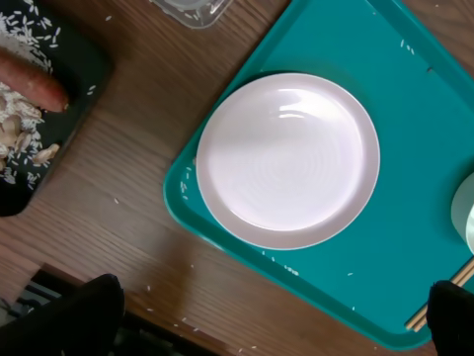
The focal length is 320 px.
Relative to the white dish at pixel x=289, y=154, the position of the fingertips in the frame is lower.
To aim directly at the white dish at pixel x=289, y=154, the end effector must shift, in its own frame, down.
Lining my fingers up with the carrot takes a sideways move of 21 cm to the left.
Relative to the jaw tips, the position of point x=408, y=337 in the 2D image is lower.
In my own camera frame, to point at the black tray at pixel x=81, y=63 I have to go up.
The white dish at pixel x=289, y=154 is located 25 cm from the end effector's fingertips.
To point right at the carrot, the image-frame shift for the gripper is up.
